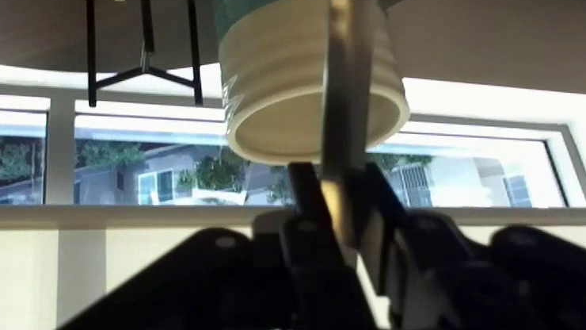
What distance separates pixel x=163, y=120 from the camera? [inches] ~41.5 inches.
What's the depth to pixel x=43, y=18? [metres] ~0.546 metres.
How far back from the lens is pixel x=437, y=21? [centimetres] ~124.9 centimetres.
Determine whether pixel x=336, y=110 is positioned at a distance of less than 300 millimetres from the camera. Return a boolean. True
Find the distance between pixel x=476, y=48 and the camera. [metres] ~1.264 metres.
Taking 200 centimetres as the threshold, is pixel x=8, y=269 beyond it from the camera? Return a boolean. False
